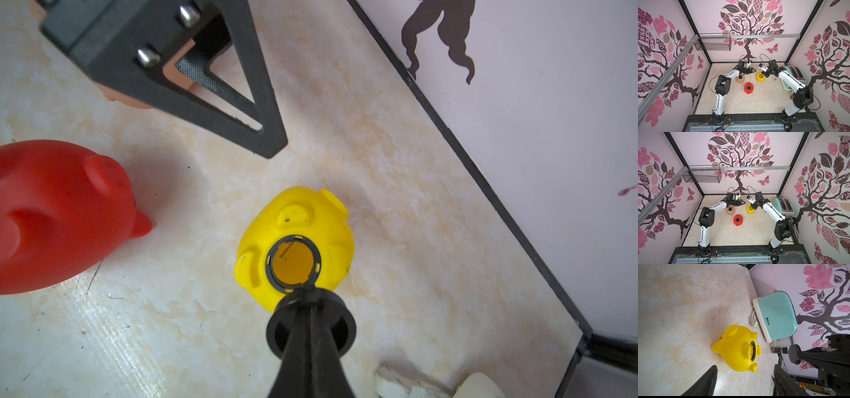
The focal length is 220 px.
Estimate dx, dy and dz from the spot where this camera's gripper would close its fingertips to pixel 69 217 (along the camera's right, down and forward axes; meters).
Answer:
(-0.170, -0.034, 0.061)

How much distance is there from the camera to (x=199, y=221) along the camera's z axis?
0.260m

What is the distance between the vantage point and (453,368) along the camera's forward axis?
0.303 metres

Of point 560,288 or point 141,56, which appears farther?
point 560,288

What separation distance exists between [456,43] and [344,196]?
27.9 centimetres

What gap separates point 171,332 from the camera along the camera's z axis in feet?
0.767

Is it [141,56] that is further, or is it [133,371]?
[133,371]

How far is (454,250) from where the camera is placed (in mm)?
339

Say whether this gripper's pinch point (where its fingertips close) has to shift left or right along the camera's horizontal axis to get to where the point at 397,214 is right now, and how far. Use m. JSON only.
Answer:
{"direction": "right", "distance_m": 0.126}

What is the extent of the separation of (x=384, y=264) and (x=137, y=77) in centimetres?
30.9

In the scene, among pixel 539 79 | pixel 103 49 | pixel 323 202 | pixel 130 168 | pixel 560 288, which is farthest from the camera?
pixel 560 288

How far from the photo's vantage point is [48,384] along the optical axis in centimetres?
20.4

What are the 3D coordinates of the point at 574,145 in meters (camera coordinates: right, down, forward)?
(0.357, -0.058, 0.301)

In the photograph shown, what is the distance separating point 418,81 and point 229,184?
0.369 m

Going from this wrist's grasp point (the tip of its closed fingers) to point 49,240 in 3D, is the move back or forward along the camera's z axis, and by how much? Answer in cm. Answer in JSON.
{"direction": "forward", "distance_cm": 5.4}

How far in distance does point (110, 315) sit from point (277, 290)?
182mm

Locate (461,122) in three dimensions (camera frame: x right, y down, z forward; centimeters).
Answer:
(26.3, -11.1, 38.8)

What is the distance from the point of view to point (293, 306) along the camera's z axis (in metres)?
0.091

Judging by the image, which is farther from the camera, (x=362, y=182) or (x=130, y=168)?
(x=362, y=182)

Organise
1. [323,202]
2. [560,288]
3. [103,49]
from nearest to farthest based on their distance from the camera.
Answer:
[103,49]
[323,202]
[560,288]

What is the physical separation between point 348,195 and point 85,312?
308 millimetres

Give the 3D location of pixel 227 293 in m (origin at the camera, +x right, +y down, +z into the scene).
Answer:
(-0.095, 0.108, 0.253)

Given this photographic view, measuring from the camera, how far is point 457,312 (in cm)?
32.1

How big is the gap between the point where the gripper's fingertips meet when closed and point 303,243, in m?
0.097

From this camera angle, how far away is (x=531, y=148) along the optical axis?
336 millimetres

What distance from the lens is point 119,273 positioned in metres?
0.232

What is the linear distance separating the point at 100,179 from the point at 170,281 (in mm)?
121
